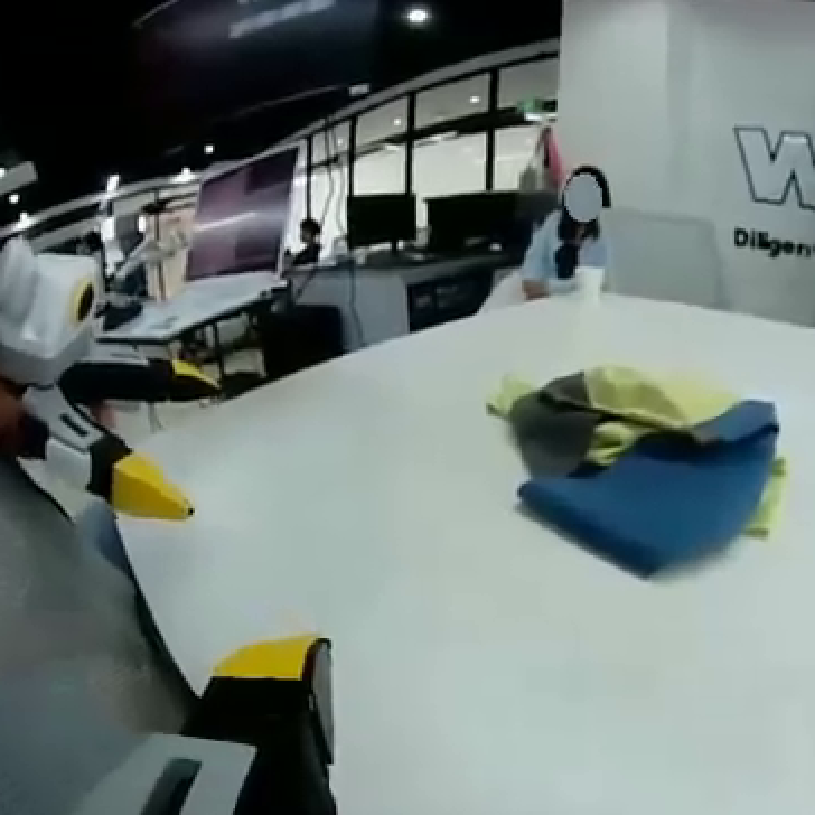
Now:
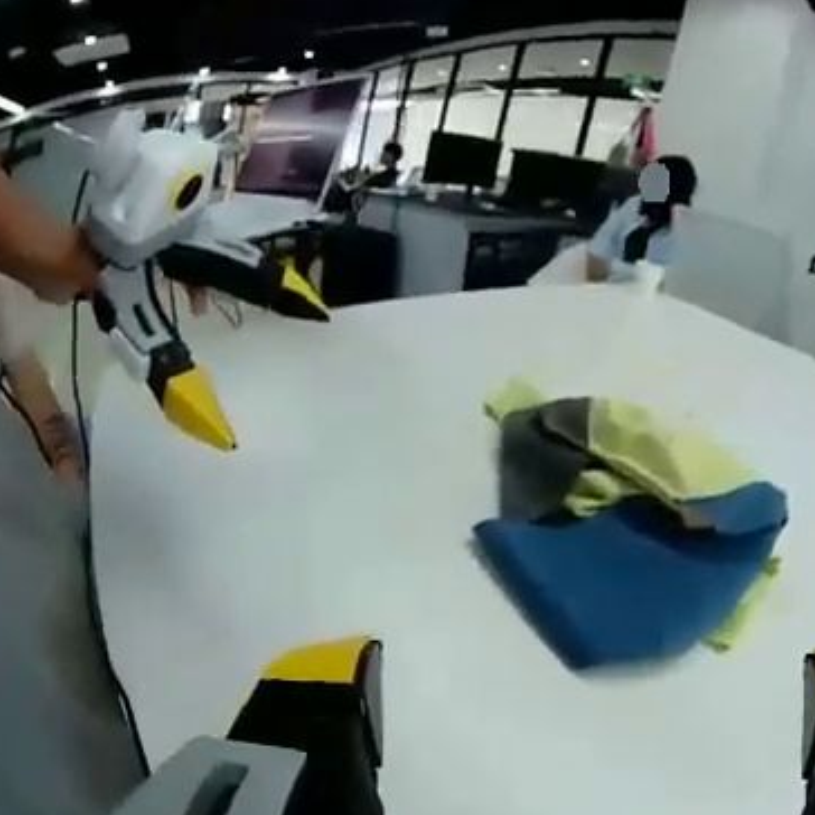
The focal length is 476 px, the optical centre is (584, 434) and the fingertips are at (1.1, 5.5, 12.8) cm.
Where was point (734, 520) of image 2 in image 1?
[737, 429]
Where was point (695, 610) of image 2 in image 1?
[728, 506]
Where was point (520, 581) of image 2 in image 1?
[572, 520]
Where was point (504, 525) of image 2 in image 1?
[544, 482]
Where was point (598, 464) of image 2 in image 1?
[609, 417]
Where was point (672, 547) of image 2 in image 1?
[692, 464]
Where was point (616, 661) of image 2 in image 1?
[676, 562]
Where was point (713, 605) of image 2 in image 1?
[742, 499]
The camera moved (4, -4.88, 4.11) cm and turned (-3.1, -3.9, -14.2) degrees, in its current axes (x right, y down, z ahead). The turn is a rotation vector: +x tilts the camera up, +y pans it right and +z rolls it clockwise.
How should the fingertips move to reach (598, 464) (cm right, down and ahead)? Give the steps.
In image 1: (609, 417)
Lens distortion: small
Corrected for the turn = (609, 417) rotated by (3.1, 3.9, 14.2) degrees = (648, 402)
Parallax in y = 402 - 464 = -62 px
Pixels from centre = 402 - 434 = -32 px
Depth = (focal length * move down - pixels from centre * move ahead) / parallax = (476 * (-4.88) - (-32) * 4.11) / (-62) = (-2322.88 - (-131.52)) / (-62) = -2191.36 / (-62) = 35.3 cm
Right of the camera = (x - centre x) * depth / focal length = (598 - 584) * 35.3 / 476 = 1.0 cm
Down from the camera = (y - centre y) * depth / focal length = (464 - 434) * 35.3 / 476 = 2.2 cm
From the fingertips = (right, down, depth) - fingertips = (1.0, 2.2, 35.3) - (1.1, 5.5, 12.8) = (-0.1, -3.3, 22.5) cm
If I closed now, would that point be between the fingertips? no
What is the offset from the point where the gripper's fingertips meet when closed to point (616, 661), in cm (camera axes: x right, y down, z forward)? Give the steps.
In image 1: (676, 562)
Lens distortion: too large to triangulate
Estimated depth: about 23.8 cm
Right of the camera: about 1.8 cm
Down from the camera: about 12.4 cm
From the fingertips = (right, down, depth) - fingertips = (1.8, 12.4, 23.8) - (1.1, 5.5, 12.8) = (0.7, 6.9, 11.0) cm
If I closed now, would that point be between the fingertips? no
